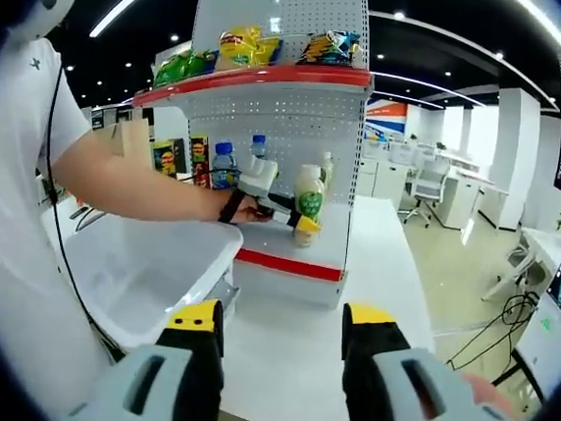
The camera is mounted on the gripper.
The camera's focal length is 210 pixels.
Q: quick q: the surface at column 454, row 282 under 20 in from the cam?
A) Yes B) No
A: B)
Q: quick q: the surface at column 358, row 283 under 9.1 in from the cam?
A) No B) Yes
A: A)
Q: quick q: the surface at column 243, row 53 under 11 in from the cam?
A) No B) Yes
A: A)
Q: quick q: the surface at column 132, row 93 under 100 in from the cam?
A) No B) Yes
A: A)
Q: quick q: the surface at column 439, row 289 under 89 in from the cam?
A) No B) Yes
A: B)
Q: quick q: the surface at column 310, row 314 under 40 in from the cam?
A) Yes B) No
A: A)
